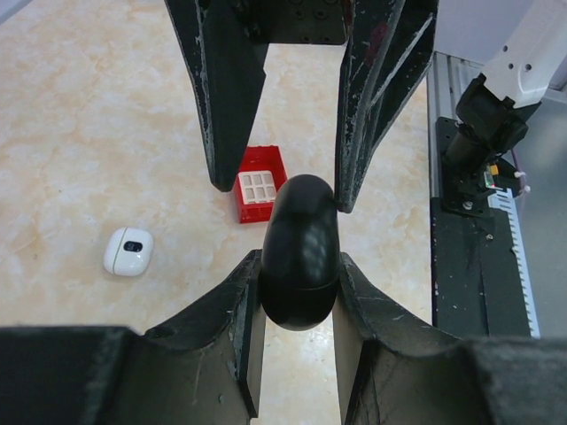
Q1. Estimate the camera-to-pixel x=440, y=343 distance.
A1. It's about 0.066 m away.

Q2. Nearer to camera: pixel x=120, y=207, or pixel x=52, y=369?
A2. I'd say pixel x=52, y=369.

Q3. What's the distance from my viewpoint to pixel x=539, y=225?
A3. About 0.536 m.

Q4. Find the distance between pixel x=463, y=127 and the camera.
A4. Somewhere near 0.521 m.

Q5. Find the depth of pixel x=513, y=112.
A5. That's 0.445 m.

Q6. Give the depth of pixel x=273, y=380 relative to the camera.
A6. About 0.374 m.

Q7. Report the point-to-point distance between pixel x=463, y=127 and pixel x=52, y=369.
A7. Approximately 0.574 m.

